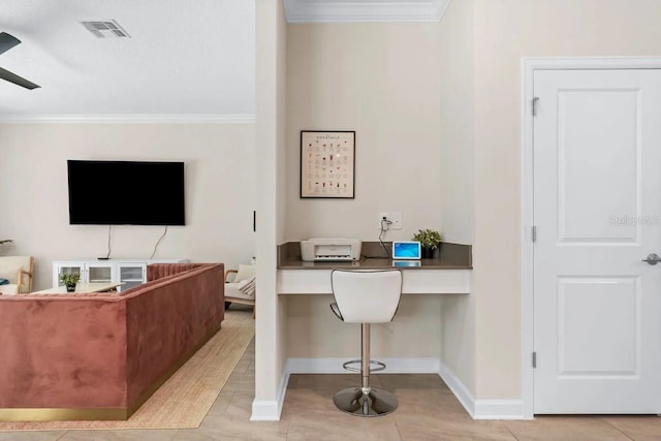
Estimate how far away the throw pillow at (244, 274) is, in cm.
549.6
